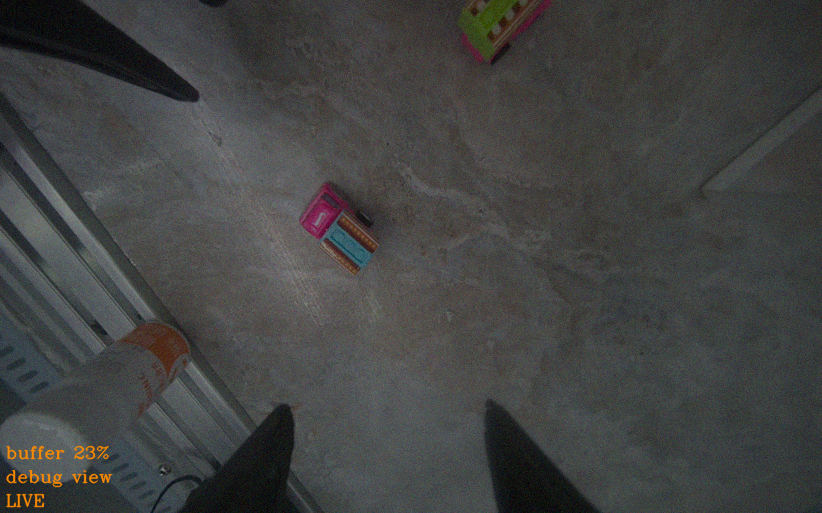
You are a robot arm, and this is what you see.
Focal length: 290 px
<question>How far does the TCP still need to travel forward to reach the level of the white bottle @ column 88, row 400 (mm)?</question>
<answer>approx. 41 mm</answer>
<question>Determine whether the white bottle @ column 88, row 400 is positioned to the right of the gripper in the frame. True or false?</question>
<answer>false</answer>
